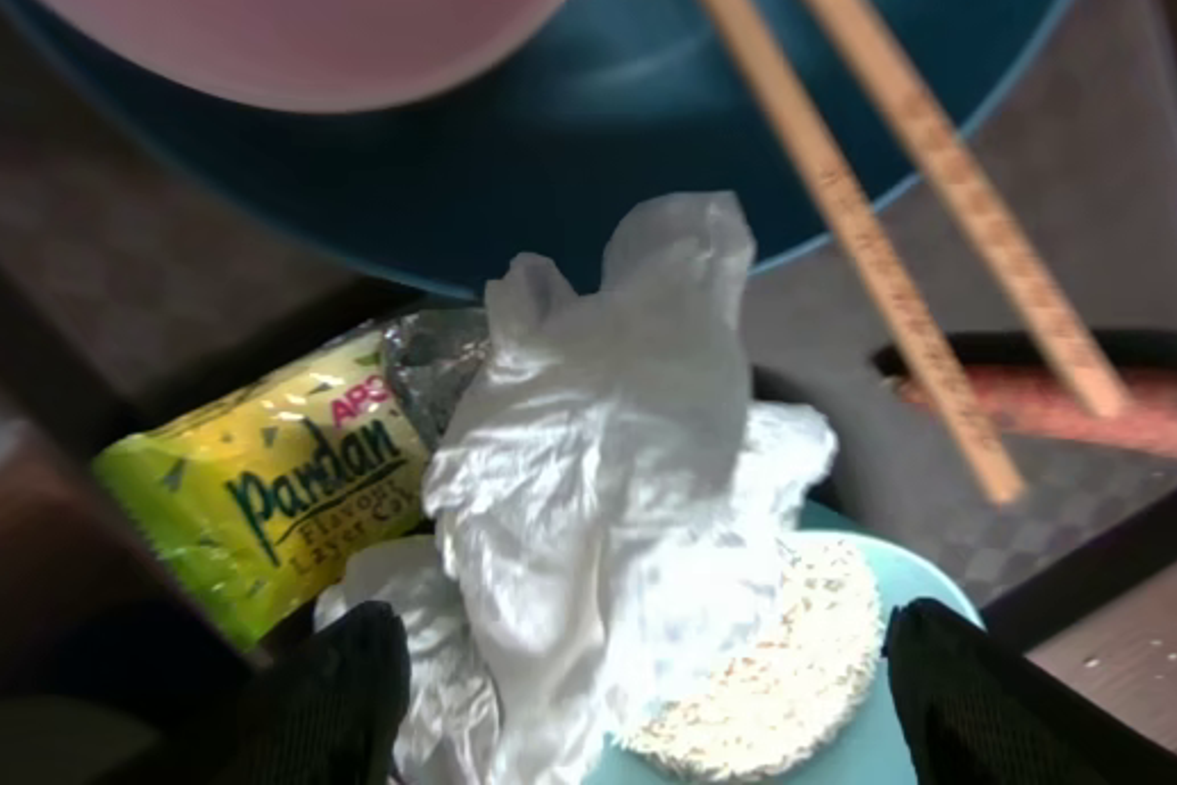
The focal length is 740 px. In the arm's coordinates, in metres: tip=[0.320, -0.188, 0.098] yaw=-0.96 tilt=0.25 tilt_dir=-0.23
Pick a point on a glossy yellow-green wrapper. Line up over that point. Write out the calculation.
Glossy yellow-green wrapper: at (269, 481)
Going straight down, the gripper lands at: (606, 535)
Gap right in the image ≈ -0.073 m
Gap up in the image ≈ -0.017 m, ignoring height (the point only appears above the landing spot because of the viewpoint)
Image right, in the arm's axes = (cos(yaw), sin(yaw)) = (cos(-0.96), sin(-0.96)) = (0.574, -0.819)
Image up, in the arm's axes = (-sin(yaw), cos(yaw)) = (0.819, 0.574)
Move = gap right × image right + gap up × image up = -0.073 × (0.574, -0.819) + (-0.017) × (0.819, 0.574) = (-0.056, 0.050) m
New position = tip + move = (0.320, -0.188) + (-0.056, 0.050) = (0.264, -0.138) m
Distance to move = √((-0.056)² + 0.050²) = 0.075 m
Lined up already (within 0.02 m)? 0.075 ≥ 0.02, so no
